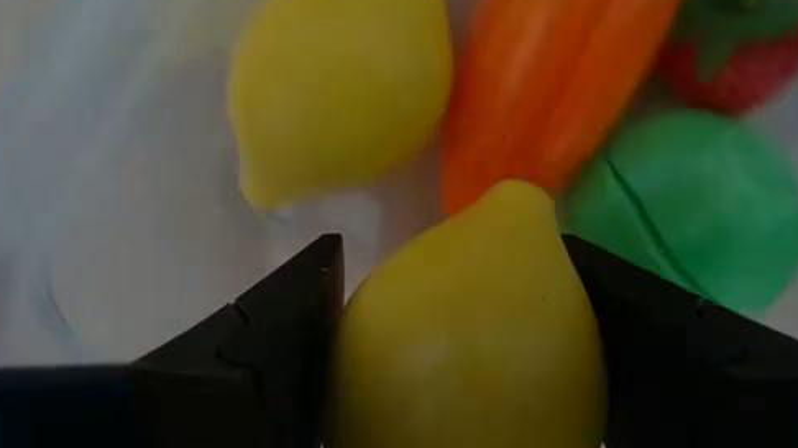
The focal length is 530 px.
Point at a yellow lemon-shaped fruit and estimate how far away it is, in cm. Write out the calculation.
Pixel: (340, 77)
Endpoints: (229, 96), (450, 60)
Span in the image = √((450 - 229)² + (96 - 60)²) = 224 px
True span ≈ 4.4 cm
Distance from the camera = focal length · true span / span in the image = 530 · 4.4 / 224 = 10.4 cm
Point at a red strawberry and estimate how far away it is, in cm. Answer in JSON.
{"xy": [764, 66], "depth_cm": 10.7}
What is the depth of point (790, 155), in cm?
15.4
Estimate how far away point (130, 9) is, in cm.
13.0
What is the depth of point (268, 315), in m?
0.070
